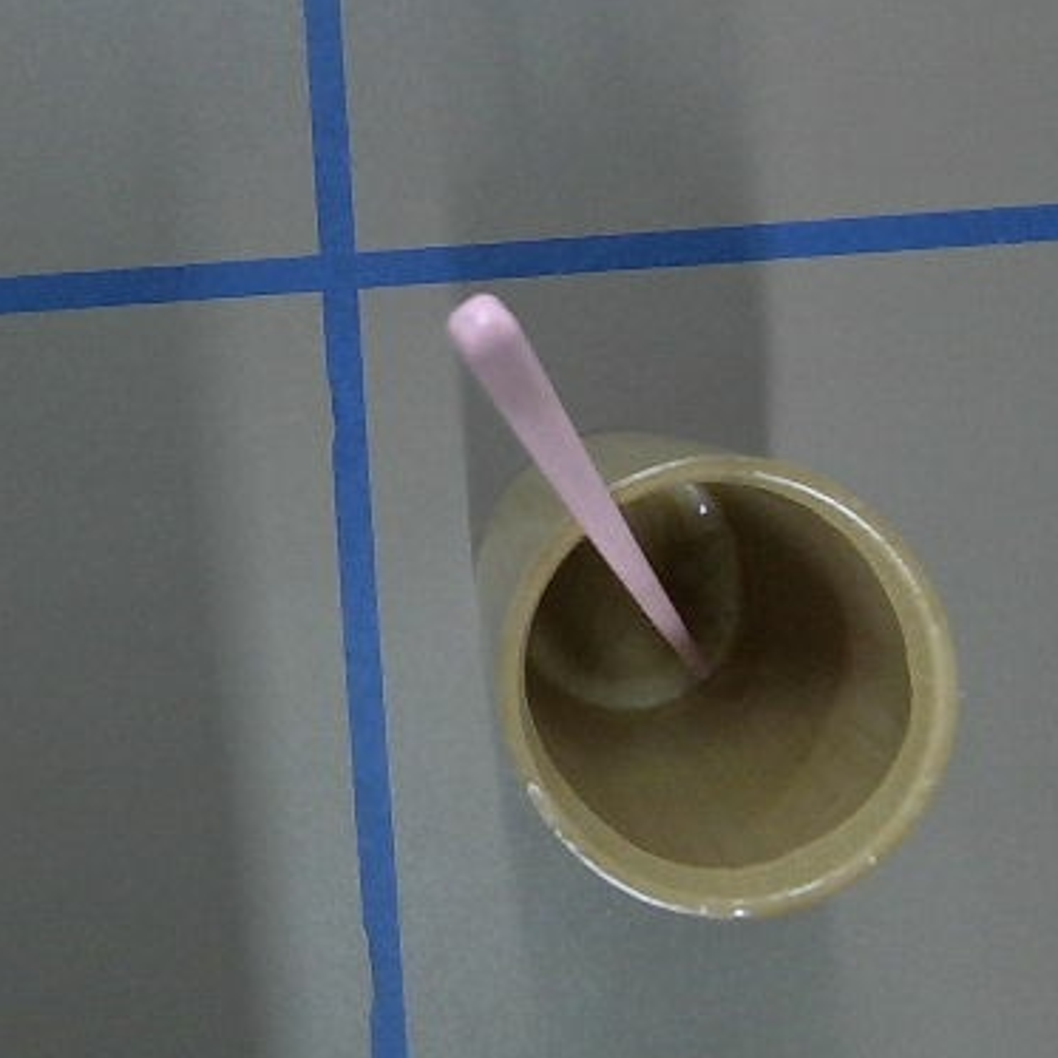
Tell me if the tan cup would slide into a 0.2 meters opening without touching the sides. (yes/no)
Yes
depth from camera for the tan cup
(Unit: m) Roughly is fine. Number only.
0.27
